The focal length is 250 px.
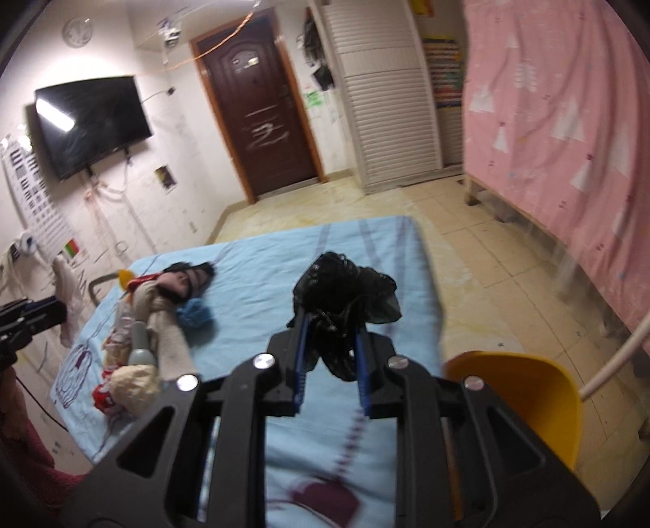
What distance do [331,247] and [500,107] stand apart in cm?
139.9

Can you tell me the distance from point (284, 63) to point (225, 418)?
8.750 ft

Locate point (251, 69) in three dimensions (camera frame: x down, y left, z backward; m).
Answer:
(-1.909, 0.790, -1.941)

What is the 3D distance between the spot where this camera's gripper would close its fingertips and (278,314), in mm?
117

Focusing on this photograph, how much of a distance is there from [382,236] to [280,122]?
2516mm

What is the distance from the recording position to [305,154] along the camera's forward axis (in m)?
2.535

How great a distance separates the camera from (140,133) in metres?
1.213

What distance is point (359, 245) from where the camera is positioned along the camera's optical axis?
11.14 inches

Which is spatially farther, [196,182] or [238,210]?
[238,210]

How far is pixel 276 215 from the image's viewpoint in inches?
90.23

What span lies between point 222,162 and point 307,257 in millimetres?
2596

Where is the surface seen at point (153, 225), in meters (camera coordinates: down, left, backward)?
(-0.208, 1.196, -1.391)

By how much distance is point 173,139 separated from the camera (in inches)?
68.97

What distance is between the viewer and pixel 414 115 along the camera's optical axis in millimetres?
1743

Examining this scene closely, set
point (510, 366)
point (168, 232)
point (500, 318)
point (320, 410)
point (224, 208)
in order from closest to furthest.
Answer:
point (320, 410)
point (510, 366)
point (500, 318)
point (168, 232)
point (224, 208)

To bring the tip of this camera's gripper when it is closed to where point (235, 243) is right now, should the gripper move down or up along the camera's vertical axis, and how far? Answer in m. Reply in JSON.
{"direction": "up", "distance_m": 0.056}

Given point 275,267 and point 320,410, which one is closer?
point 320,410

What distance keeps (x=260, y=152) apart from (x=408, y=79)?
1660 mm

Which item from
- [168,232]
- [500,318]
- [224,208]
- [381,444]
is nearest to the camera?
[381,444]

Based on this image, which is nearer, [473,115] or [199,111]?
[473,115]

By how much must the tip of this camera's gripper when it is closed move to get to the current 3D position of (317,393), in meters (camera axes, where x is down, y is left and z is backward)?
(0.062, 0.009, -0.031)

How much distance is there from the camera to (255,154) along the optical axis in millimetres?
2460

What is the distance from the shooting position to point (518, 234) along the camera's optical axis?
1.219 meters

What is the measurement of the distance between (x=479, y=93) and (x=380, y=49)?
0.863 meters

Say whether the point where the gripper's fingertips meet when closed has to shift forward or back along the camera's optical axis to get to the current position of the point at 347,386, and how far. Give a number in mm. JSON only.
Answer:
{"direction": "forward", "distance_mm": 31}

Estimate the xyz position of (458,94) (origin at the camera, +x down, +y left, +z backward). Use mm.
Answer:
(-1432, -1142, -1655)

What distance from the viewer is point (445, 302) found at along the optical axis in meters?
1.064
